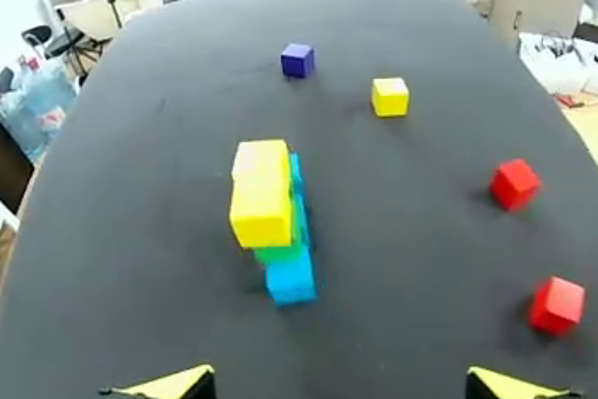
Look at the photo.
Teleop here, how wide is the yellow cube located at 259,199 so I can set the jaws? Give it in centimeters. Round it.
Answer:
Probably around 3 cm.
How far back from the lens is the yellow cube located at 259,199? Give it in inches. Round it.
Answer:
Around 8 in.
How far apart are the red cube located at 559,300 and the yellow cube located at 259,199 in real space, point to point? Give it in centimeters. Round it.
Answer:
Just about 22 cm.
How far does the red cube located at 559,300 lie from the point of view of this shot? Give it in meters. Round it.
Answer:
Maybe 0.23 m.
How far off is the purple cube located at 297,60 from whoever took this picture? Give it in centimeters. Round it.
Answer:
About 38 cm.
